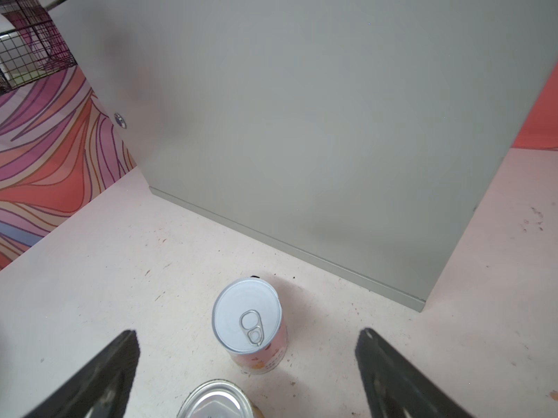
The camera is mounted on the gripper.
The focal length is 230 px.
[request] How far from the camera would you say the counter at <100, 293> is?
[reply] ~34.5 centimeters
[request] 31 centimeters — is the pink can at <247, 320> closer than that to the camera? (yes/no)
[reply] yes
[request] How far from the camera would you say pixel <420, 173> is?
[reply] ~18.9 centimeters
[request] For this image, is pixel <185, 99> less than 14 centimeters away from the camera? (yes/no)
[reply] no
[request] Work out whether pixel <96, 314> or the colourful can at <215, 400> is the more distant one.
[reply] pixel <96, 314>
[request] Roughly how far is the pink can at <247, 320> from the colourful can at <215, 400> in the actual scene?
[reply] ~6.8 centimeters
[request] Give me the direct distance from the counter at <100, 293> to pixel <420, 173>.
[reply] ~44.9 centimeters
